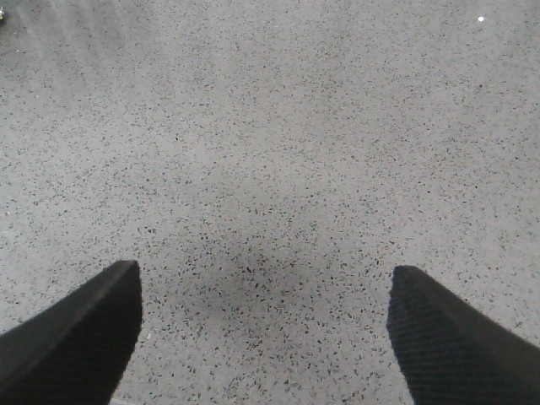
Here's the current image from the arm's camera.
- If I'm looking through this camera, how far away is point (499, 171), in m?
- 0.358 metres, roughly.
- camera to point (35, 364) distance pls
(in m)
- Point (35, 364) sits about 0.070 metres away.
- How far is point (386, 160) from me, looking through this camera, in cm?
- Looks like 36.4 centimetres.
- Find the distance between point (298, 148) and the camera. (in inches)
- Roughly 14.6 inches from the viewpoint.
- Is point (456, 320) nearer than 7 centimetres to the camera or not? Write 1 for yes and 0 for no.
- 0
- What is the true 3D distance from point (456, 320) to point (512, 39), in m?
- 0.461 metres or so.
